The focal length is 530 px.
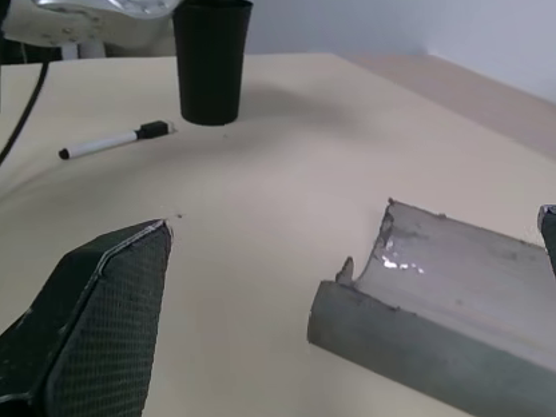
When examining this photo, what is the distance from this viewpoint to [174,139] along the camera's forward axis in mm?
489

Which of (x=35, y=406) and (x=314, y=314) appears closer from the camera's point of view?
(x=35, y=406)

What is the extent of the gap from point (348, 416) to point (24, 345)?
0.198m

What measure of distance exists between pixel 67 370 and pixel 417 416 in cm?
20.9

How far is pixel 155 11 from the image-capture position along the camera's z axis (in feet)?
1.092

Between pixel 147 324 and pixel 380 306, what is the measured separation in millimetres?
174

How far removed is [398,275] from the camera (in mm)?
321

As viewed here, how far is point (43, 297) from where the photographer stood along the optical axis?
69 millimetres

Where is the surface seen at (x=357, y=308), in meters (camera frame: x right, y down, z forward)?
(0.038, 0.047, 0.249)

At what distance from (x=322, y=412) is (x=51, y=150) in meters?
0.326

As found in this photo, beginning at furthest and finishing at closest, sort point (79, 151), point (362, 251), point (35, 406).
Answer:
1. point (79, 151)
2. point (362, 251)
3. point (35, 406)

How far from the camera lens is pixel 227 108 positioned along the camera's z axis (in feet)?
1.726

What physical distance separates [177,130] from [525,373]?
1.252 feet

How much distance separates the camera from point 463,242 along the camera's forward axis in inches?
12.20

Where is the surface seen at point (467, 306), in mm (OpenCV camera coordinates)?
(111, 57, 302)

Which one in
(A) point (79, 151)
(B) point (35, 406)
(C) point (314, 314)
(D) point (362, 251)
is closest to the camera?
(B) point (35, 406)

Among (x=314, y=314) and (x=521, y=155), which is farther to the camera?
(x=521, y=155)

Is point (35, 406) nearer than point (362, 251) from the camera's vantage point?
Yes

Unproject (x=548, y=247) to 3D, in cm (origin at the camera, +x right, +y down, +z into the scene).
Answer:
(5.2, 0.8, 9.8)

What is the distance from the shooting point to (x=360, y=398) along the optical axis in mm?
242

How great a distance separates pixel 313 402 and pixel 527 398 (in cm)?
9.3

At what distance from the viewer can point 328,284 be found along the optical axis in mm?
256

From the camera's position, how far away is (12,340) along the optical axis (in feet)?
0.207
